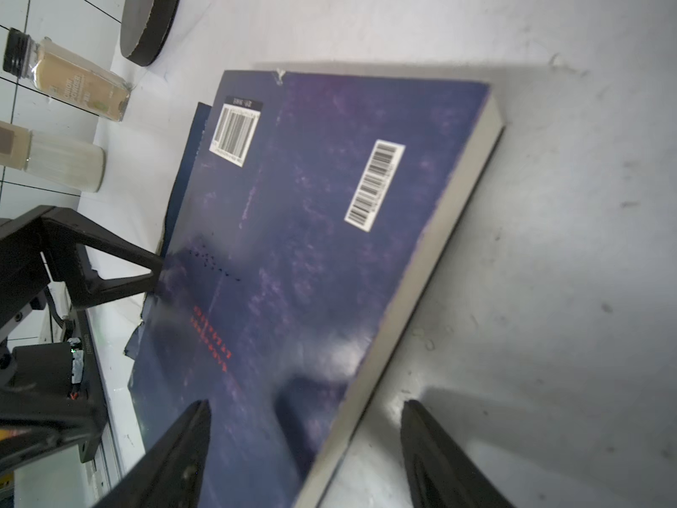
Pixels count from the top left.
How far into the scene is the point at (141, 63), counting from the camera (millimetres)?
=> Roughly 286 mm from the viewpoint.
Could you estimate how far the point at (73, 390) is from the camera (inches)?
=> Roughly 11.1 in from the viewpoint.
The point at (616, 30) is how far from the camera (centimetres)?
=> Its depth is about 8.0 cm.
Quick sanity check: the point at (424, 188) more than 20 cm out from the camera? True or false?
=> False
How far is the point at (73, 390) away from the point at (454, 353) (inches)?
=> About 15.6 in, straight-line.
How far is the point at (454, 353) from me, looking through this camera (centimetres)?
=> Its depth is about 9.3 cm.
